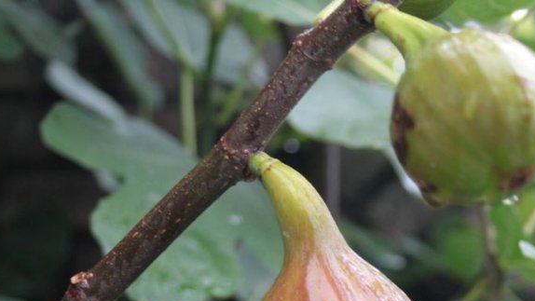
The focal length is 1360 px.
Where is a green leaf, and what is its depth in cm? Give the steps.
Pixel: (144, 189)
Opposite edges: (54, 107), (239, 275)
Size in the image = √((239 − 54)² + (275 − 107)²) = 250 px
Real size ≈ 9.3 cm
Distance from the camera = focal length × real size ÷ size in the image = 1360 × 9.3 ÷ 250 = 50.6 cm
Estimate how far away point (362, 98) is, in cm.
55.4
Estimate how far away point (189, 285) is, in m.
0.464
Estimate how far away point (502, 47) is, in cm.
32.3
